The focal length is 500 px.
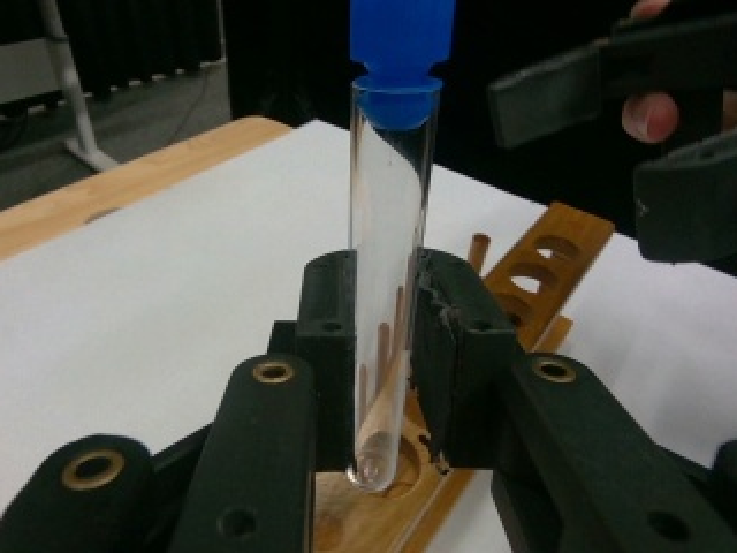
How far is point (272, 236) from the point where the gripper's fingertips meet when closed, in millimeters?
283

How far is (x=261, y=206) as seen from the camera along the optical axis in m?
0.414

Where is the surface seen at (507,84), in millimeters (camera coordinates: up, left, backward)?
(71, -51, -187)

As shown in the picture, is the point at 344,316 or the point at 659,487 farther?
the point at 344,316

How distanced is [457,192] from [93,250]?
0.305 metres

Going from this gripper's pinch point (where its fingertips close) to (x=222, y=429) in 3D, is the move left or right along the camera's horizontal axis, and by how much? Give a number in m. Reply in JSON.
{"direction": "left", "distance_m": 0.020}

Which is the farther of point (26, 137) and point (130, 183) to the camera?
point (26, 137)

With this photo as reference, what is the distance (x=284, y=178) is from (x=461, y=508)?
31.7 centimetres

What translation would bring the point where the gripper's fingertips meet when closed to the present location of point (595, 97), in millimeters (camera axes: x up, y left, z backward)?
(75, -83, -80)

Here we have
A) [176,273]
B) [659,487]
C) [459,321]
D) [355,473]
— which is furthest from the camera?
[176,273]

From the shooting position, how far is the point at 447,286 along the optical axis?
0.088 meters

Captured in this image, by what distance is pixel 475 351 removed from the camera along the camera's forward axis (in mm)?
77

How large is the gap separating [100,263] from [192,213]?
3.35 inches

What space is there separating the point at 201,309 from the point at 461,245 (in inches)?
7.94

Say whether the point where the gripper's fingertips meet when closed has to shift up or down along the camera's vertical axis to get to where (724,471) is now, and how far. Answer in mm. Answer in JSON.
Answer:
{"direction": "down", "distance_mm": 16}

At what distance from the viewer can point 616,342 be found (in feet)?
1.081

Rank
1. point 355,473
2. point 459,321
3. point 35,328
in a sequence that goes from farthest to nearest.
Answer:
point 35,328
point 355,473
point 459,321

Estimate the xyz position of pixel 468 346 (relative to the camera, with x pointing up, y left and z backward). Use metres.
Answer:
(-0.011, -0.015, -0.076)

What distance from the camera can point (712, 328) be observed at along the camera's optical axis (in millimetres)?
349

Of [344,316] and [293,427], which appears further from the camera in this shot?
[344,316]

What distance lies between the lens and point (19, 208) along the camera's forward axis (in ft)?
1.357

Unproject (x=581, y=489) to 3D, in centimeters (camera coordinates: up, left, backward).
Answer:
(-2.2, -2.2, -5.3)

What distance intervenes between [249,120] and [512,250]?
43.8 cm

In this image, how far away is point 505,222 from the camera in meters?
0.427

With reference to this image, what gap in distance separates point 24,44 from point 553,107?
1.711 metres

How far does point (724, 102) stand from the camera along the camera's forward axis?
177mm

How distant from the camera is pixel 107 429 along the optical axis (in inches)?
9.61
